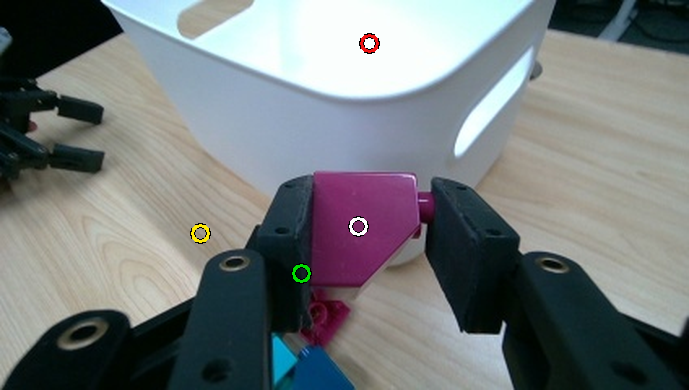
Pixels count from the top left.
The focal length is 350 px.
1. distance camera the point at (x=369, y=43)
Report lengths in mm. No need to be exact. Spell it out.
three hundred twenty-nine millimetres
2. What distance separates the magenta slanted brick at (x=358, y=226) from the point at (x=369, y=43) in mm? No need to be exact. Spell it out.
two hundred seventy-seven millimetres
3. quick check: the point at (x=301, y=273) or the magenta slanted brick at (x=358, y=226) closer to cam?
the point at (x=301, y=273)
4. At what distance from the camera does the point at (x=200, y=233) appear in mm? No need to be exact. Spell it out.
two hundred eighty-three millimetres
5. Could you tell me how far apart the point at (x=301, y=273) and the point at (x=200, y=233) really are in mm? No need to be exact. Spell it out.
two hundred thirty-three millimetres
